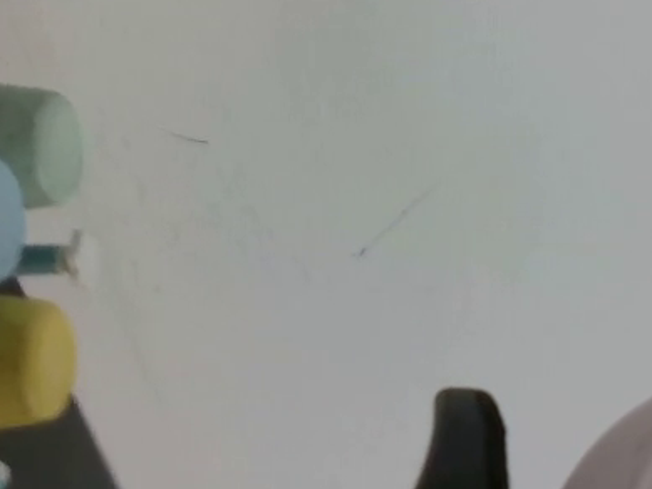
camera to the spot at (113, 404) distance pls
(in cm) Approximately 86.2 centimetres.
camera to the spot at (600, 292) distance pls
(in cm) Approximately 71.5 centimetres.
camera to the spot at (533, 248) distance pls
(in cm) Approximately 69.9 centimetres.
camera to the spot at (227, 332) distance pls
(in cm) Approximately 79.2 centimetres.
